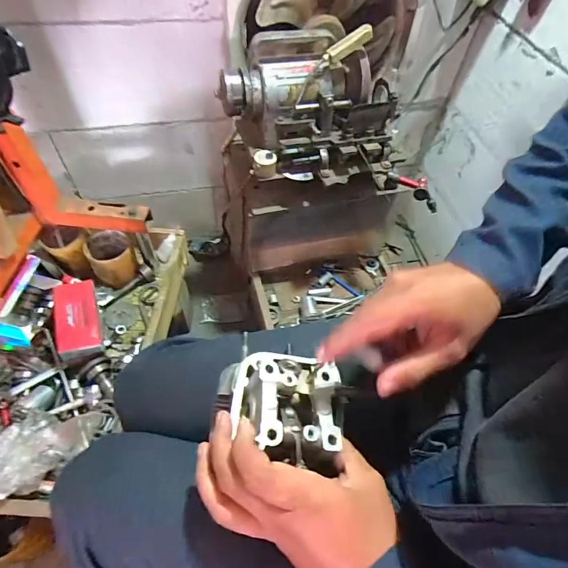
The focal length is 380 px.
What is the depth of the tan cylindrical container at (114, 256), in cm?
74.9
